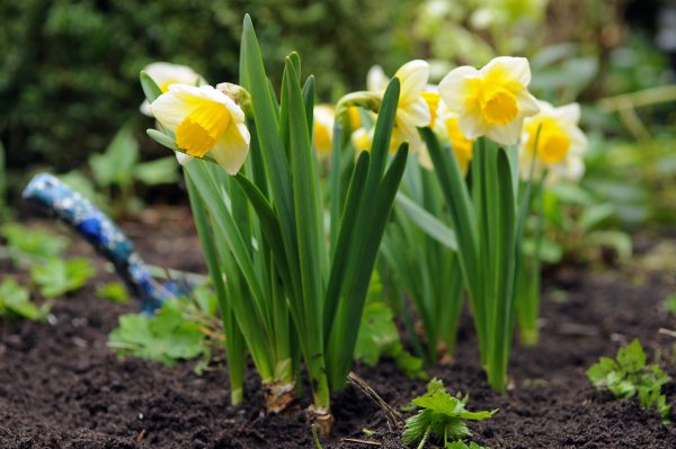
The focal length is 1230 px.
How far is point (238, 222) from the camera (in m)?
0.883
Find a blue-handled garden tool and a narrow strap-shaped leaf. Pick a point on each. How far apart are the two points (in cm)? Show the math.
Blue-handled garden tool: pixel (103, 239), depth ≈ 107.4 cm
Narrow strap-shaped leaf: pixel (304, 203), depth ≈ 83.9 cm
Offset across the image ≈ 18.5 cm
Depth offset = 107.4 − 83.9 = 23.5 cm
Distance = √(offset across the image² + depth offset²) = √(18.5² + 23.5²) = 29.9 cm
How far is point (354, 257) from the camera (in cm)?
86.4
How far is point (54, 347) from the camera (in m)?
1.093
